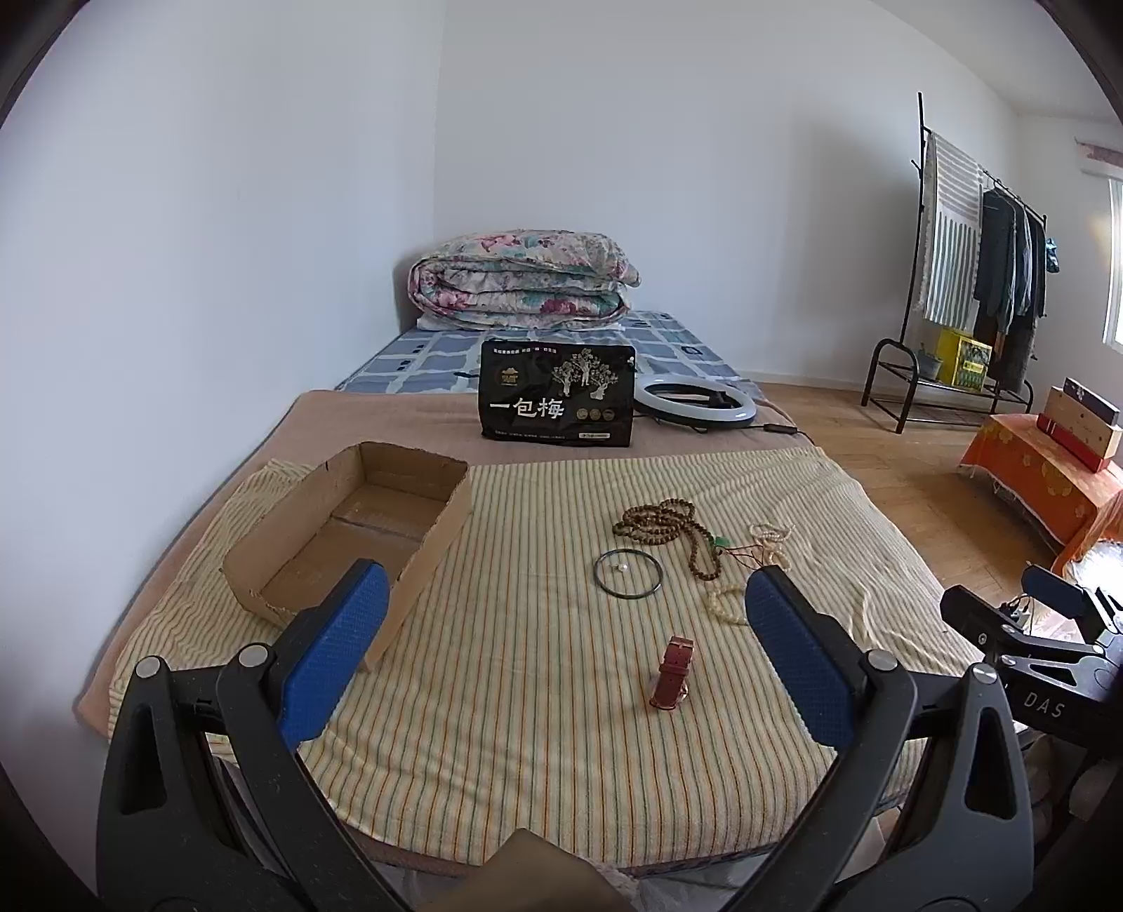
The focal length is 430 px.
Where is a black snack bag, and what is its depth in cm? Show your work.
Position in the image: (563, 393)
Endpoints: (478, 389), (633, 397)
Apparent span = √((633 - 478)² + (397 - 389)²) = 155 px
Physical span ≈ 23.8 cm
Distance = focal length × physical span / apparent span = 430 × 23.8 / 155 = 66.0 cm
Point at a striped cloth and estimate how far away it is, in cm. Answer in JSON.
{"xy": [504, 711], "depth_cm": 28.5}
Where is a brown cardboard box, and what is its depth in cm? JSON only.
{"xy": [391, 504], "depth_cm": 49.1}
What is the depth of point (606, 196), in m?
1.63
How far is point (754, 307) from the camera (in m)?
1.86
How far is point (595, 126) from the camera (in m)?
1.47
